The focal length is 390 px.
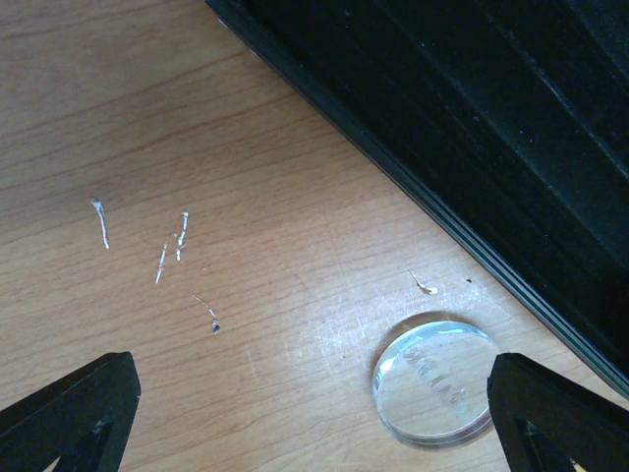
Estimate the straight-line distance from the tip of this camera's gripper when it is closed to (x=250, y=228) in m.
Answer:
0.07

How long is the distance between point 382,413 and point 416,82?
13.8 cm

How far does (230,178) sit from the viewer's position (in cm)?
14.2

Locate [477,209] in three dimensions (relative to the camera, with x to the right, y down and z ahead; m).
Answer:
(0.063, -0.011, 0.146)

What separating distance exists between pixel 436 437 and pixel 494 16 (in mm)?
174

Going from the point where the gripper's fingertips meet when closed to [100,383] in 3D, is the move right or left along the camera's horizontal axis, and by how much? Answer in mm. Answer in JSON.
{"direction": "left", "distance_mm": 45}

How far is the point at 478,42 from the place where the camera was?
0.13m

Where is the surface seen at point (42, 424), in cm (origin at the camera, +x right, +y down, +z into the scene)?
(-4.5, 3.1, 6.3)

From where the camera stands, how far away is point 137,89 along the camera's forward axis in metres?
0.13

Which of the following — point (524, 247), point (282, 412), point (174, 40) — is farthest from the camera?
point (282, 412)

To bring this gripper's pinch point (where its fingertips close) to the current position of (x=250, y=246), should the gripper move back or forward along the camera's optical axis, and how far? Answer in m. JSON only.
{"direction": "forward", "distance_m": 0.055}

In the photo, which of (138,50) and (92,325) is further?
(92,325)

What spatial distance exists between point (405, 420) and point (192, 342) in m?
0.10

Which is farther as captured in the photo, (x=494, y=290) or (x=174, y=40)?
(x=494, y=290)

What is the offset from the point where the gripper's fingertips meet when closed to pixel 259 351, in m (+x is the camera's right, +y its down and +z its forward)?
(-0.022, 0.014, 0.067)

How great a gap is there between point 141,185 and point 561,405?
0.456 ft

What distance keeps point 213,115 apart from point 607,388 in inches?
8.35

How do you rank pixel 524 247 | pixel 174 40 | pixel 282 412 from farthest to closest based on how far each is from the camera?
pixel 282 412
pixel 524 247
pixel 174 40

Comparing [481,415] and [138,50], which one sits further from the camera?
[481,415]

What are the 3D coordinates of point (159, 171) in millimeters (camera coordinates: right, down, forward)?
(-55, -24, 140)

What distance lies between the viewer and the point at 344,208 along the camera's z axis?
0.15 metres

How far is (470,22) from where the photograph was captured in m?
0.13

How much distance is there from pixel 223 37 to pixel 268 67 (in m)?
0.02

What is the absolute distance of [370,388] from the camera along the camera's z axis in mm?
171

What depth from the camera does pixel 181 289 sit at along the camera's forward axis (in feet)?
0.50

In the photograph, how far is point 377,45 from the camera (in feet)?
0.42

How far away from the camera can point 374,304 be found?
6.29 inches
